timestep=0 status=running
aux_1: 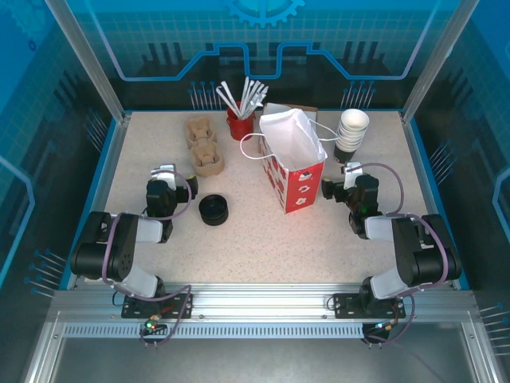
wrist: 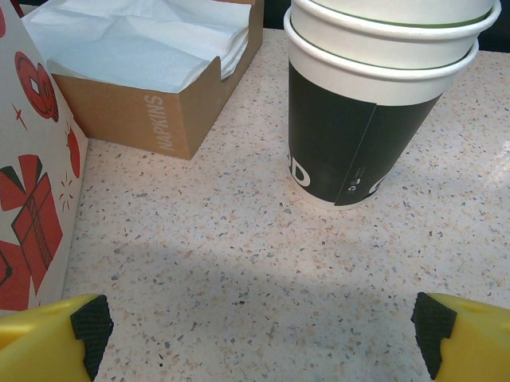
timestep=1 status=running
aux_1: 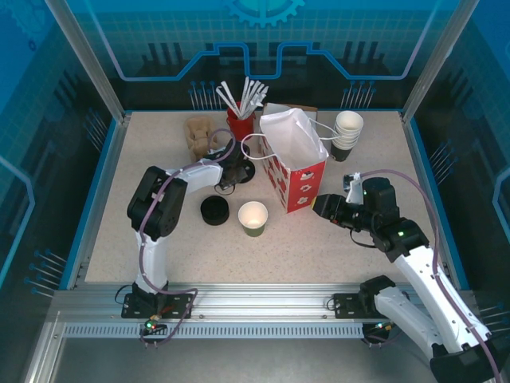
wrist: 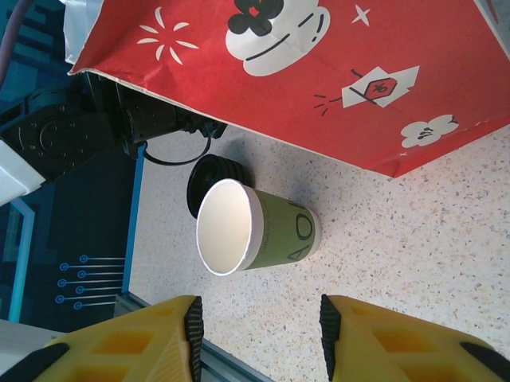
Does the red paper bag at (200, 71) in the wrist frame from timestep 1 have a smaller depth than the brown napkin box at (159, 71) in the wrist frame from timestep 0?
Yes.
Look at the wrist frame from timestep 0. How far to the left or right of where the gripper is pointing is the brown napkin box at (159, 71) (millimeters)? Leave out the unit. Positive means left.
74
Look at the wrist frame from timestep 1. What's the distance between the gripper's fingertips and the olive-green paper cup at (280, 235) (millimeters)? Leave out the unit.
190
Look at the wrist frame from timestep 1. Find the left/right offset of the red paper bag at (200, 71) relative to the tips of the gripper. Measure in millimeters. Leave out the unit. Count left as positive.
26
